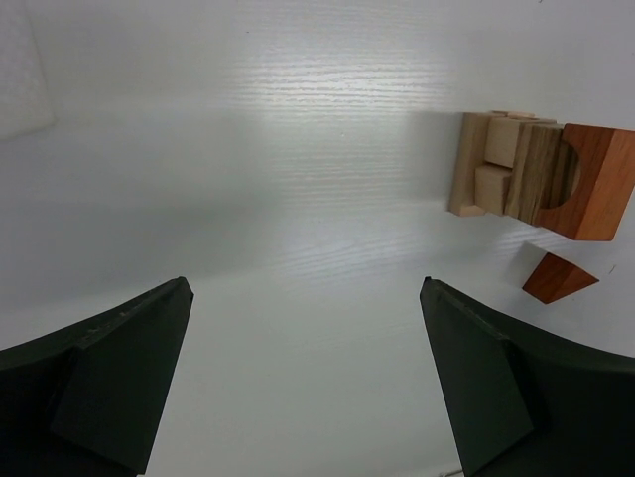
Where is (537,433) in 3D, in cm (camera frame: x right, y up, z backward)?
(4.0, -3.6, -7.2)

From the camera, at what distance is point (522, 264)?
0.35 m

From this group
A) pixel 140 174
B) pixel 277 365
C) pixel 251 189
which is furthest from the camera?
pixel 277 365

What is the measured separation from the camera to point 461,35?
0.26 meters

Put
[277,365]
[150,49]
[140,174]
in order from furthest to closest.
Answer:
[277,365]
[140,174]
[150,49]

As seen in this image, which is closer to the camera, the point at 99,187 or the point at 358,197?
the point at 99,187

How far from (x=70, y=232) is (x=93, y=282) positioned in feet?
0.12

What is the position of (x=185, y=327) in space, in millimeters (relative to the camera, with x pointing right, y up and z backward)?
(-52, -34, -147)

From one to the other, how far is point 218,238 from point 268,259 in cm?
3.8

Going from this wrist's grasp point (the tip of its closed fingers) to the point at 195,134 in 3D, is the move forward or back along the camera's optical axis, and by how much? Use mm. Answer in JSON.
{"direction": "forward", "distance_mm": 81}

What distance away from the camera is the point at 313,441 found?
13.84 inches

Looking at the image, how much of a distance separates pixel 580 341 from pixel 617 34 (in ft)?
0.98

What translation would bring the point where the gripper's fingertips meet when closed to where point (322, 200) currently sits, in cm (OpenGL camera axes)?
(0.8, 4.5, -12.0)

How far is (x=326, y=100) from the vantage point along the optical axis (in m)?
0.24

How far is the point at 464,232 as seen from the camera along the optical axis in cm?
31.6

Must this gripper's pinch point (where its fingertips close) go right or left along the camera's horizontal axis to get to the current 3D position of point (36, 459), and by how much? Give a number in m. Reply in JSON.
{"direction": "left", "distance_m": 0.047}

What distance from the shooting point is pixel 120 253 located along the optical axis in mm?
242

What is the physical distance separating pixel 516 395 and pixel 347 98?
0.21 meters

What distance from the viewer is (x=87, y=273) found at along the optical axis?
0.24 m

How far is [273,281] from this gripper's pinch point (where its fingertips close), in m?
0.14

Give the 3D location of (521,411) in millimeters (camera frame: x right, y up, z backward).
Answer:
(40, -35, -77)

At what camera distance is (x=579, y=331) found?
1.342ft

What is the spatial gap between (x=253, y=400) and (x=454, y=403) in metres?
0.24

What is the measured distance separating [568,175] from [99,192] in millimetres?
270

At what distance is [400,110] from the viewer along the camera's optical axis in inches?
10.32

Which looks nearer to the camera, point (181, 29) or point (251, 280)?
point (181, 29)

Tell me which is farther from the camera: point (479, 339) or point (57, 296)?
point (57, 296)
